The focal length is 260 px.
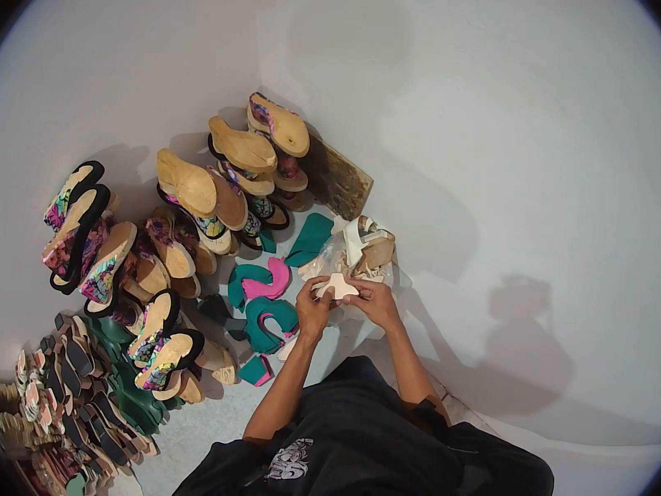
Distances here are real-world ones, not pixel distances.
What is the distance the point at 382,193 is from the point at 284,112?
309mm

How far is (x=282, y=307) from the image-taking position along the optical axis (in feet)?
2.302

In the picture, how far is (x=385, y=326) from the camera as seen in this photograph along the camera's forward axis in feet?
1.603

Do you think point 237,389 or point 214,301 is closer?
point 237,389

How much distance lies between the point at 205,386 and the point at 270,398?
0.353 metres

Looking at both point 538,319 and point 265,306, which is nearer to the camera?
point 538,319

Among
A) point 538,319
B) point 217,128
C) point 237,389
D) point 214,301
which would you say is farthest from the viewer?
point 214,301

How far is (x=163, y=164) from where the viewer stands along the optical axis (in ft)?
1.510

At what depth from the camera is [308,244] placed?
0.781 m

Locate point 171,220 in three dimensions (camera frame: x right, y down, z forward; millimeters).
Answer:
(-457, -78, 627)

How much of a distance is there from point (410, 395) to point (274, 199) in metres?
0.675

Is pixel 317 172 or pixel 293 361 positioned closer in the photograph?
pixel 293 361

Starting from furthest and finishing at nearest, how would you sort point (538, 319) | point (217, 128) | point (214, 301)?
point (214, 301), point (217, 128), point (538, 319)

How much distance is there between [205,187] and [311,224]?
40.5cm

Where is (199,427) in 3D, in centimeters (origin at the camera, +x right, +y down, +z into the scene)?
(-39.9, 54.1, 55.4)

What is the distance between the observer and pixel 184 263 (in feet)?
1.726

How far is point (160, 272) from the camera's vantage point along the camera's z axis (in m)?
0.504

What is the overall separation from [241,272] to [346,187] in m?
0.393

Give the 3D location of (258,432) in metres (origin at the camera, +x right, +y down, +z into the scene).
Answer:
(-0.124, 0.313, 0.339)

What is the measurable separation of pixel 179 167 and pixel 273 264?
1.298 feet

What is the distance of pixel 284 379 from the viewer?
0.421 meters

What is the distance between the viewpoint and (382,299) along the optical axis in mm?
504

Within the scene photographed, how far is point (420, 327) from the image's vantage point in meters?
1.003
